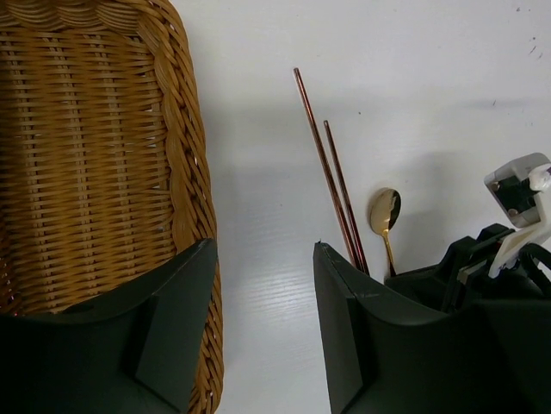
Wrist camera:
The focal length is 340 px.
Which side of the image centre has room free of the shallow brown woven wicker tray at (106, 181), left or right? Right
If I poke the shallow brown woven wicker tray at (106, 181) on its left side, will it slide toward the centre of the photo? Yes
